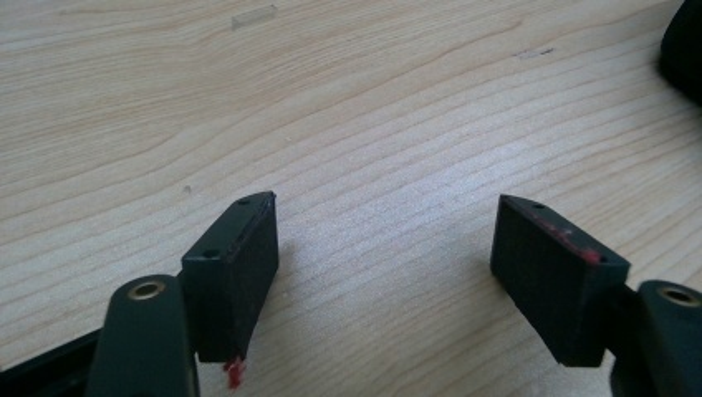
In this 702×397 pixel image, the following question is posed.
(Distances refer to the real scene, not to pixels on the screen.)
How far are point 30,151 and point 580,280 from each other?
6.75 inches

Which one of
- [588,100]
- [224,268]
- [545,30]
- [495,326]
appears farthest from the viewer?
[545,30]

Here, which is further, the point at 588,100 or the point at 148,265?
the point at 588,100

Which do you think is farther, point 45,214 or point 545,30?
point 545,30

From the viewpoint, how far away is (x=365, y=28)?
0.162 m

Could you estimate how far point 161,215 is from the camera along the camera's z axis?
0.116 meters

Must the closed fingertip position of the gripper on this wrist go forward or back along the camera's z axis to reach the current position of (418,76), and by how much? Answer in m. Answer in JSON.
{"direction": "forward", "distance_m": 0.034}

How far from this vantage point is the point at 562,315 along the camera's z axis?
0.223 feet

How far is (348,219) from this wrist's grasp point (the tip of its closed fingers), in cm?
1.1

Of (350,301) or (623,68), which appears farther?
(623,68)

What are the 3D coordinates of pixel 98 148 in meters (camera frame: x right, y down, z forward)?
(-0.091, -0.018, 0.129)

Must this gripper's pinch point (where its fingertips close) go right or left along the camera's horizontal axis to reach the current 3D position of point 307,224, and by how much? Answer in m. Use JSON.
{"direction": "left", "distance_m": 0.024}

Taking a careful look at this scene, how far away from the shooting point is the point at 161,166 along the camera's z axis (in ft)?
0.411

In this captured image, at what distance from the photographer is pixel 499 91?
0.143 meters

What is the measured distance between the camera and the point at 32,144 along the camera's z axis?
0.129 metres

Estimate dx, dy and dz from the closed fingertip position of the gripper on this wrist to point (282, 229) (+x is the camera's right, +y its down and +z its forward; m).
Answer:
(-0.031, 0.002, 0.000)

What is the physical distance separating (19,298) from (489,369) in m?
0.133

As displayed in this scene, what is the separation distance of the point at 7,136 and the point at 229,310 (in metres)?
0.131

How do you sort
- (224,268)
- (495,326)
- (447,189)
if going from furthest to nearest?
(447,189) → (495,326) → (224,268)

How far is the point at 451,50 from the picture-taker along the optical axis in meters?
0.155

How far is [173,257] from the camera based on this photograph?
0.357 ft

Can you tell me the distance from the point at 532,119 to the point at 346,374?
0.112 m

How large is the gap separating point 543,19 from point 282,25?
4.79 inches

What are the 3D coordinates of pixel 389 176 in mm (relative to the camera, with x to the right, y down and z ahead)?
(13, -8, 124)

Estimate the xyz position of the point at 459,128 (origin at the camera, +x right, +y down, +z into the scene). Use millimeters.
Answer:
(40, -26, 134)

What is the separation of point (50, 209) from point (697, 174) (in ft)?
0.719

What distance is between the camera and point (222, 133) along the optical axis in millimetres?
132
